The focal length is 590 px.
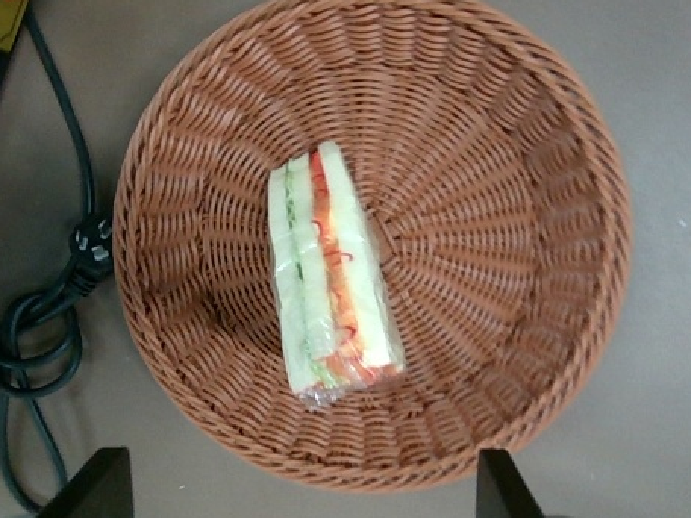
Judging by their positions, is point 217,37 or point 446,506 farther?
point 446,506

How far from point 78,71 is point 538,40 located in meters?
0.286

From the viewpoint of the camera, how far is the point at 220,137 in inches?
14.42

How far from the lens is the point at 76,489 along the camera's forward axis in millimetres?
124

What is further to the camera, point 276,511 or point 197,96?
point 276,511

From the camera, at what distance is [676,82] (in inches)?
14.26

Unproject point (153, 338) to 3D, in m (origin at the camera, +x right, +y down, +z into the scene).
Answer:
(-0.112, 0.047, 0.345)

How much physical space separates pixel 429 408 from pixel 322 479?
82 millimetres

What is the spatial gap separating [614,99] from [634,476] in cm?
25.3

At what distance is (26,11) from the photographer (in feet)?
1.230

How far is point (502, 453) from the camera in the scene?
13.6cm

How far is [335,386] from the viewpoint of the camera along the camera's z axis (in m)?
0.269

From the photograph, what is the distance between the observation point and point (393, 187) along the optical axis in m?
0.363

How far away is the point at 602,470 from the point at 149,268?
0.328 meters

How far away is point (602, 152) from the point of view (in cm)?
31.6

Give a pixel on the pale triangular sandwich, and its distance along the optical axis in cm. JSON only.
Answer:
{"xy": [329, 276], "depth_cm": 28.9}

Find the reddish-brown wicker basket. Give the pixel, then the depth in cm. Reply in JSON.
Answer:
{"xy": [500, 94], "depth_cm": 34.1}

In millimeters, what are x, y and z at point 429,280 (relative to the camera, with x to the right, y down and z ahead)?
(53, 14, 370)

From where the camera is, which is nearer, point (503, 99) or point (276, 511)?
point (503, 99)
